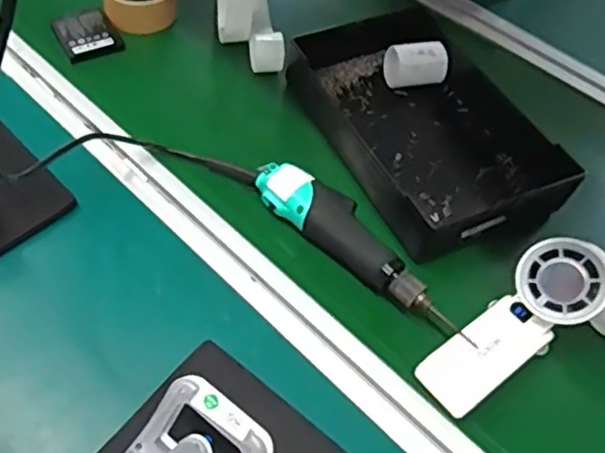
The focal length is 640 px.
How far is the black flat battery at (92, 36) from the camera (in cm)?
70.9
